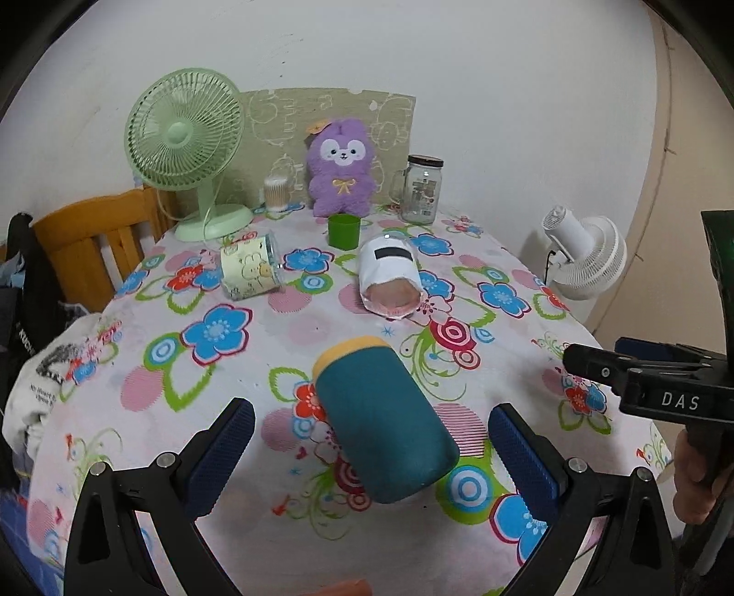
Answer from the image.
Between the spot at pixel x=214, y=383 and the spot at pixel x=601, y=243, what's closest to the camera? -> the spot at pixel x=214, y=383
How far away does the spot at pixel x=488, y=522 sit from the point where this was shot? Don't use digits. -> fifteen centimetres
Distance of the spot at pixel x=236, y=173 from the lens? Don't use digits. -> fifty-three centimetres
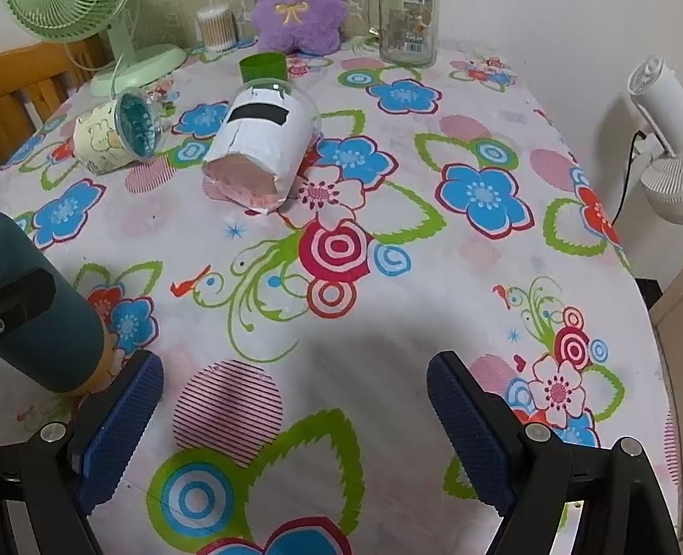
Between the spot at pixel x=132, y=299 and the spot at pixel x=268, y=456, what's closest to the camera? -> the spot at pixel x=268, y=456
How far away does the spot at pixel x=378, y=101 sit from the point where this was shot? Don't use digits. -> thirty-six centimetres
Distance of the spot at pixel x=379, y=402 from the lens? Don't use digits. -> eighteen centimetres
